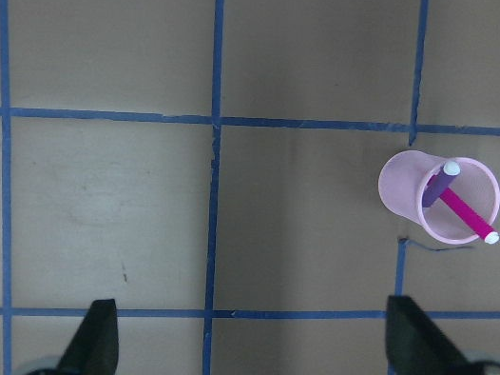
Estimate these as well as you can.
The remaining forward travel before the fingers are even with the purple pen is 27.6 cm.
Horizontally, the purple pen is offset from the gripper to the right.
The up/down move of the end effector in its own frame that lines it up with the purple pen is 0.5 cm up.
